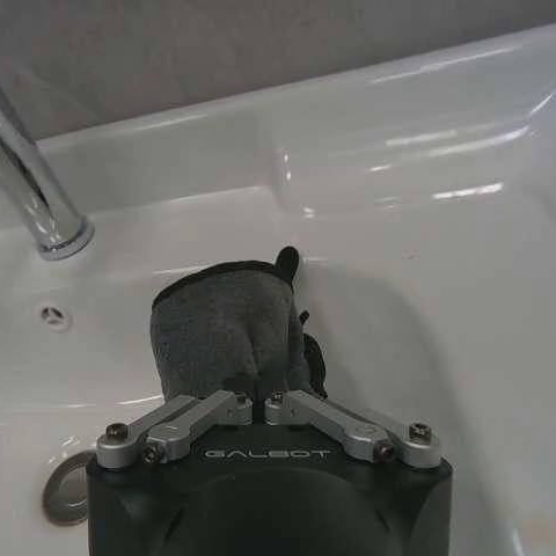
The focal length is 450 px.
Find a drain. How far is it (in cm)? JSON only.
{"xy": [64, 495], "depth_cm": 35.6}
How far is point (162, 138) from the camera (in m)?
0.361
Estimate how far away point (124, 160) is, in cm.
37.6
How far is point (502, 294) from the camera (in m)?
0.231
